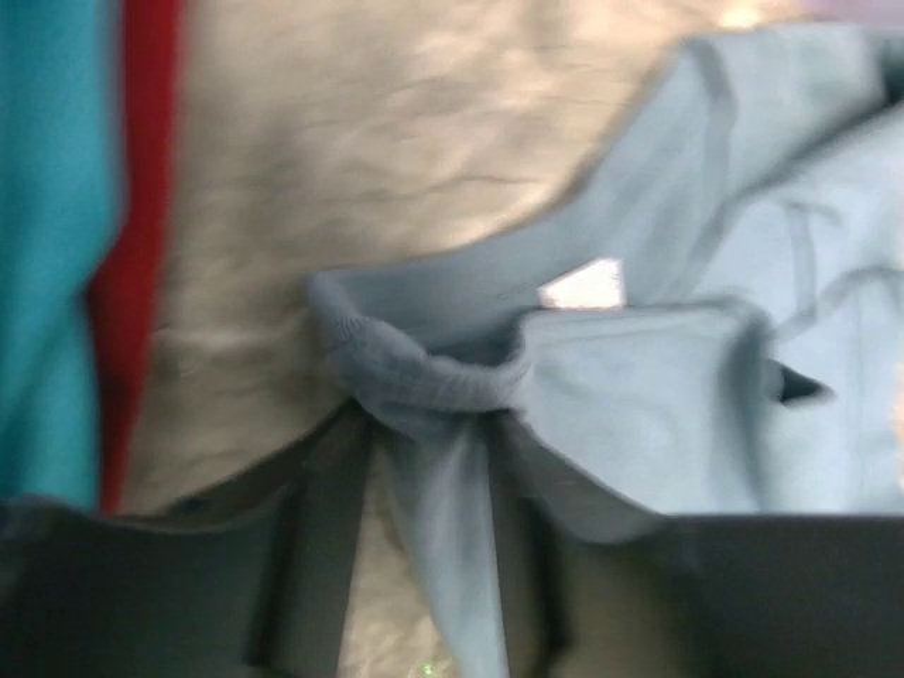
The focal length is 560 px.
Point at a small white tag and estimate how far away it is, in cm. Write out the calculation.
Position in the image: (595, 286)
Edges: (581, 267), (581, 308)
Apparent size = 308 − 267 = 41 px
Physical size ≈ 1.3 cm
Distance = focal length × physical size ÷ apparent size = 560 × 1.3 ÷ 41 = 17.8 cm
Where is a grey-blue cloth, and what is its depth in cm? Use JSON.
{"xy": [736, 391], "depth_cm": 21.3}
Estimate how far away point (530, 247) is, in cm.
16.3
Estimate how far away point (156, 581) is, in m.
0.048
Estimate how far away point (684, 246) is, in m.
0.187
